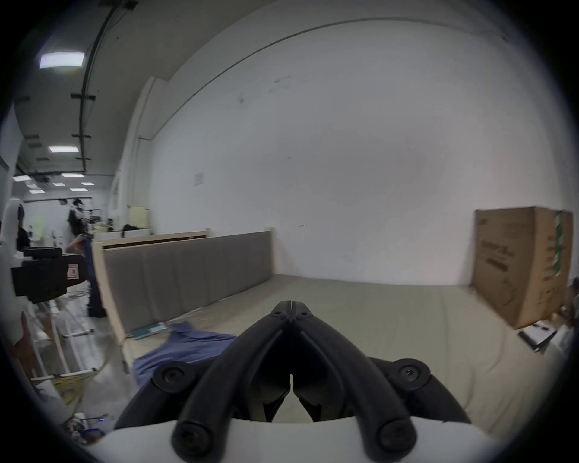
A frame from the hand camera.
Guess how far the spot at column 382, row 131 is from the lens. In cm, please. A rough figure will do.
94
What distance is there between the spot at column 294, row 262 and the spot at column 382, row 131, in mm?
1182
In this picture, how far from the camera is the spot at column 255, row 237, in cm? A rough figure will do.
118
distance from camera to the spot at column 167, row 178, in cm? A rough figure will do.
250
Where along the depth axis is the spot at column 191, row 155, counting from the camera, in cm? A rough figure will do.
203
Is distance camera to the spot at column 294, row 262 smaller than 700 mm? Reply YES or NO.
NO
